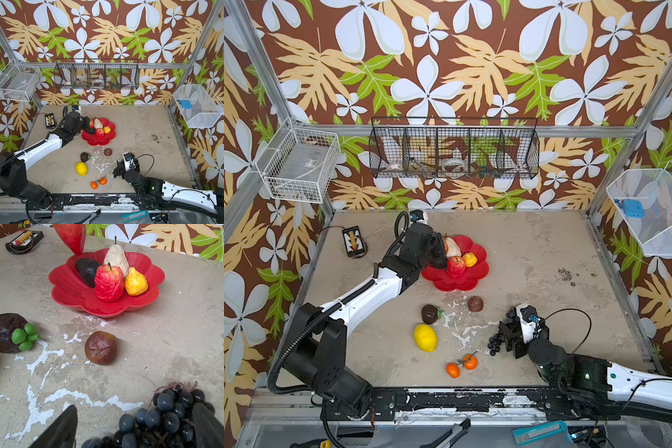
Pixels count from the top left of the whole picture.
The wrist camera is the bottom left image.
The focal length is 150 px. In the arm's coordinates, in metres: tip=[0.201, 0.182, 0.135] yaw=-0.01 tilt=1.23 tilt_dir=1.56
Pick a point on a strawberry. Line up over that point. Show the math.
Strawberry: at (69, 227)
Where the gripper would land: (131, 439)
Offset right in the picture: about -0.104 m
Offset up in the picture: about 0.252 m
Picture right, in the arm's axes = (cos(yaw), sin(yaw)) = (cos(-0.01), sin(-0.01)) = (1.000, -0.010)
Picture up, in the arm's axes = (-sin(yaw), cos(yaw)) = (0.010, 1.000)
Move = offset right * picture right + offset up * picture up = -0.104 * (1.000, -0.010) + 0.252 * (0.010, 1.000) = (-0.101, 0.253) m
Target = tip + move = (0.201, 0.182) + (-0.101, 0.253) = (0.100, 0.435) m
Length of the move = sqrt((-0.101)^2 + 0.253^2) = 0.272 m
Already lined up (within 0.02 m)? 0.272 >= 0.02, so no
